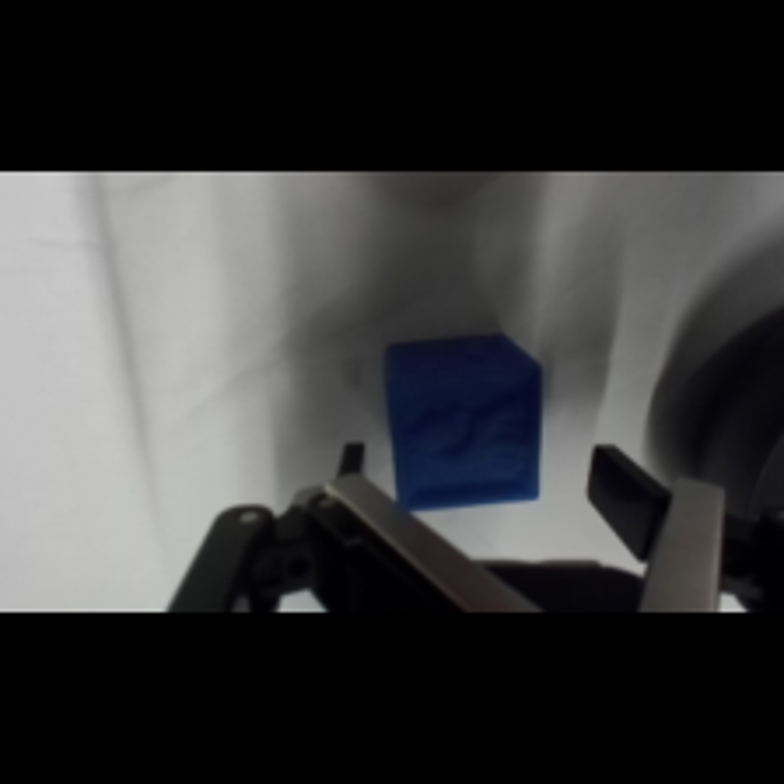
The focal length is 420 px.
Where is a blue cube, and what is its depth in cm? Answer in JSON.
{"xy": [463, 414], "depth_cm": 15.7}
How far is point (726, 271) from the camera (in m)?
0.19
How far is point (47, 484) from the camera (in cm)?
21.4
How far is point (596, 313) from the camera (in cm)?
19.2
